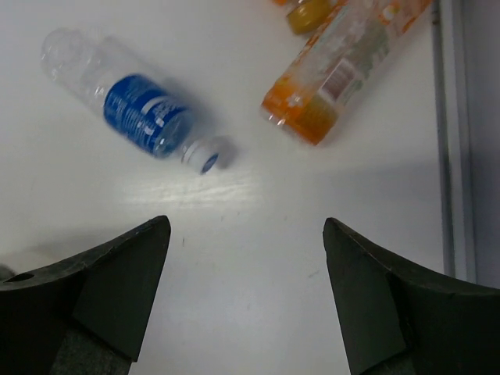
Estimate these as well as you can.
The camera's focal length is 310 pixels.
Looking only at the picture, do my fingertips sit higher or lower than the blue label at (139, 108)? lower
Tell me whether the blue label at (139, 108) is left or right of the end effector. left
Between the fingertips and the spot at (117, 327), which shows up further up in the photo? the fingertips
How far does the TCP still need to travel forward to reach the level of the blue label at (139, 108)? 153 mm
